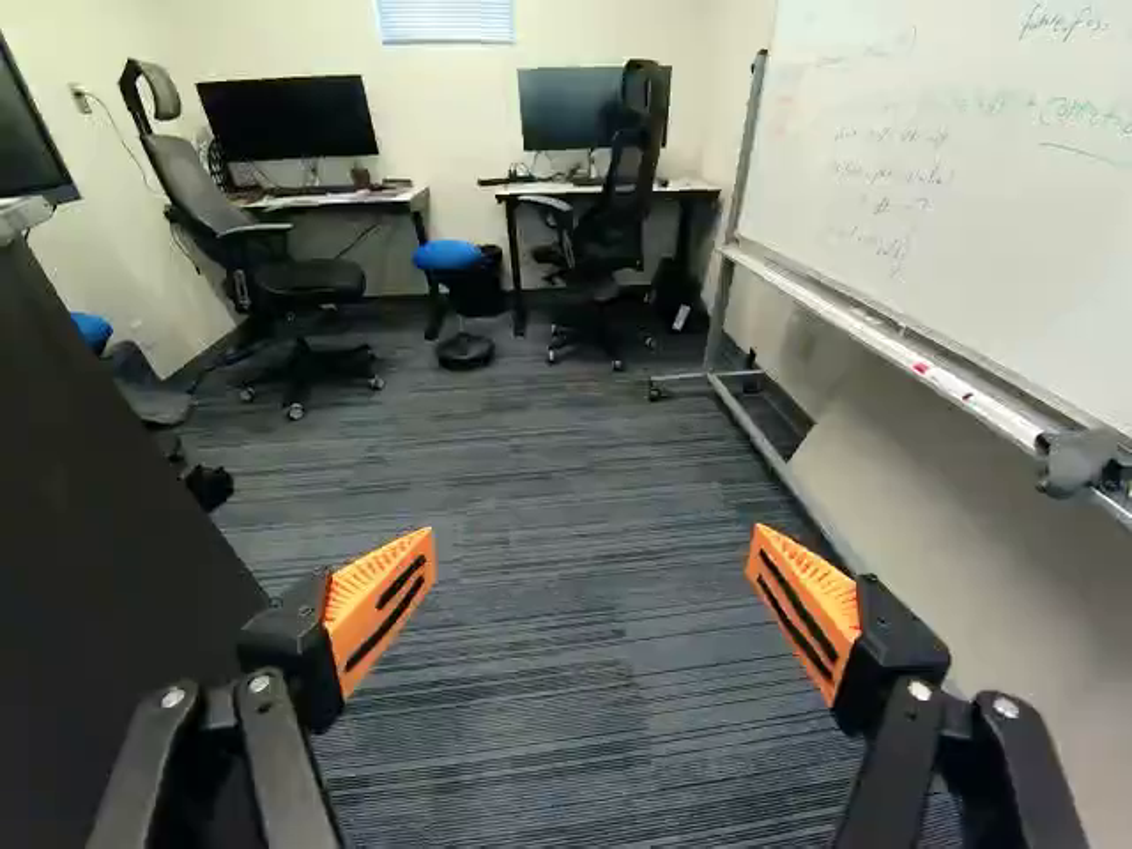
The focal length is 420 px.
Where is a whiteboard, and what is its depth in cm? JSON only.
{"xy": [941, 160], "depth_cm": 78.8}
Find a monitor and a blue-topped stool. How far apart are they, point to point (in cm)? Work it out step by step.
Monitor: pixel (296, 115), depth ≈ 214.3 cm
Blue-topped stool: pixel (466, 266), depth ≈ 196.4 cm
Difference in the image plane ≈ 128.3 cm
Depth difference = 214.3 − 196.4 = 17.9 cm
Straight-line distance = √(difference in the image plane² + depth difference²) = √(128.3² + 17.9²) = 129.5 cm
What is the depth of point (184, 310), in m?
2.176
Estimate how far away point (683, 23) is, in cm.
227.7
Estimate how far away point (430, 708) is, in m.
0.959
